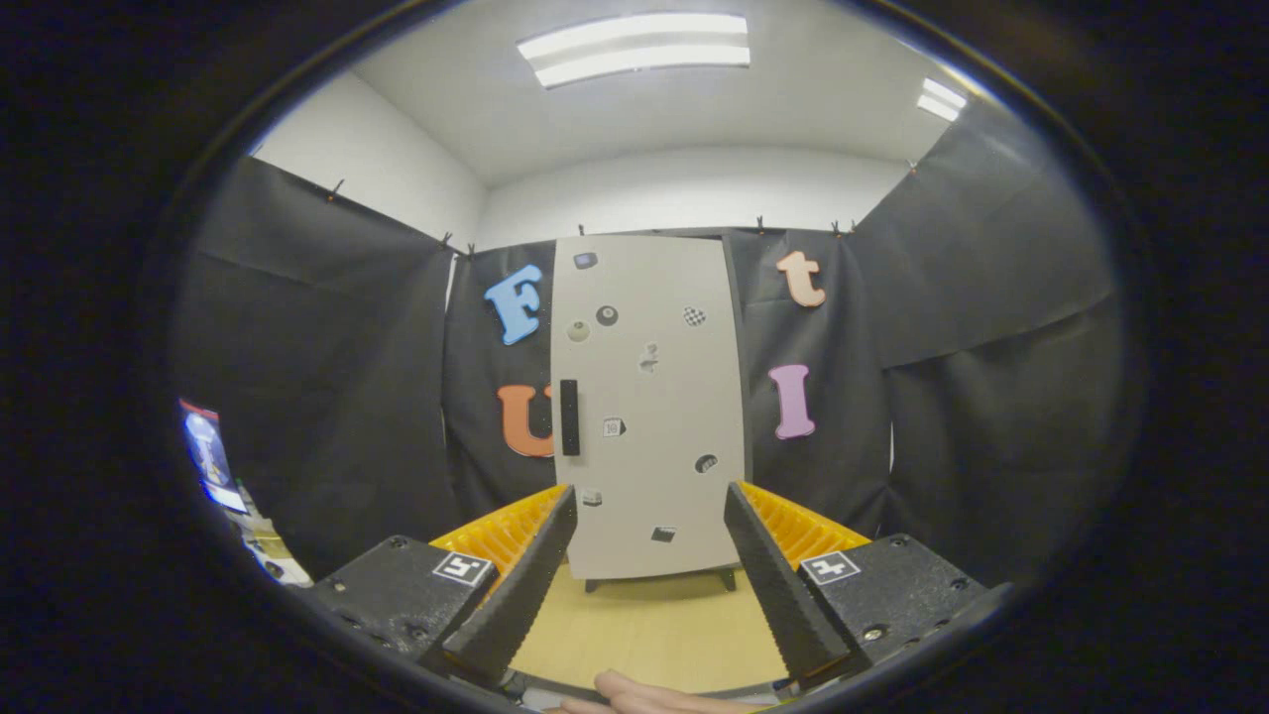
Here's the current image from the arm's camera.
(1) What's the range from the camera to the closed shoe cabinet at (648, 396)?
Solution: Maybe 63.0 cm.
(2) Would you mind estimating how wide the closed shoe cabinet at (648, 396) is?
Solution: Probably around 37.8 cm.
